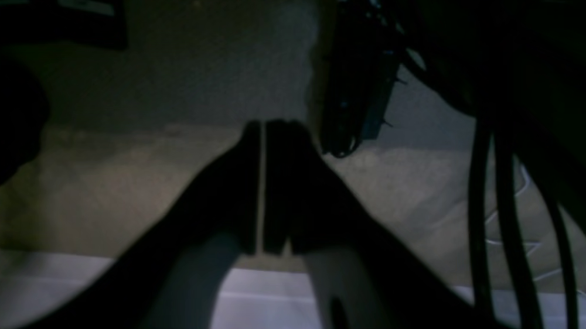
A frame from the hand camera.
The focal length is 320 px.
line length the surface at (153, 24) to the surface at (117, 110):
8.6 inches
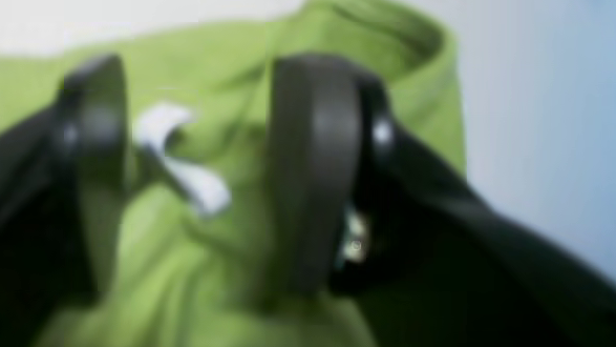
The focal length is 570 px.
line length the surface at (471, 269) to the surface at (89, 83):
2.4 inches
